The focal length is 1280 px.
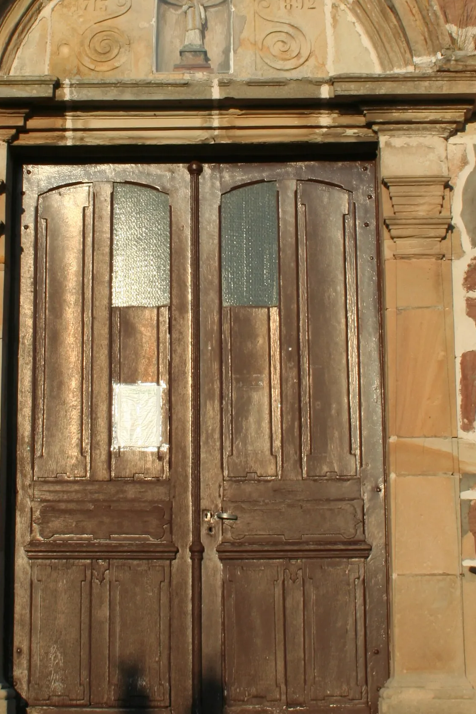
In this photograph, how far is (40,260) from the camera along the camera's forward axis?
5146 millimetres

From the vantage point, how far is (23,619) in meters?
4.96

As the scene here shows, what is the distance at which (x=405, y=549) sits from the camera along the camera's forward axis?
4816mm

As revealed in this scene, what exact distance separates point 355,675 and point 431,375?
117 cm

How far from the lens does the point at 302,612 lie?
498 centimetres

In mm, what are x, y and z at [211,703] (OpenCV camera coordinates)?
(-102, 1309, 4930)

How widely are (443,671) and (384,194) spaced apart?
71.3 inches

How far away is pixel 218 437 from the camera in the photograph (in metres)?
5.06

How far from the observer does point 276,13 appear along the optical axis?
521 centimetres

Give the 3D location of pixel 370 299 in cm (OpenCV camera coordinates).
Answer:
(53, -23, 513)

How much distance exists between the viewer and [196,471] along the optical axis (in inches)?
198

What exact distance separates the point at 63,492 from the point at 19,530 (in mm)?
227

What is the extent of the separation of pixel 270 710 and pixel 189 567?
2.00 feet

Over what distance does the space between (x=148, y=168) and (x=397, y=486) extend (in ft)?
5.31

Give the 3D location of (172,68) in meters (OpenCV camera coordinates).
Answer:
(-0.27, -1.18, 5.17)

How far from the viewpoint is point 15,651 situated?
4943 mm

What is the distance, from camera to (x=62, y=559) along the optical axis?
500 cm

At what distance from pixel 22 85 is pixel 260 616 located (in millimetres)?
2261
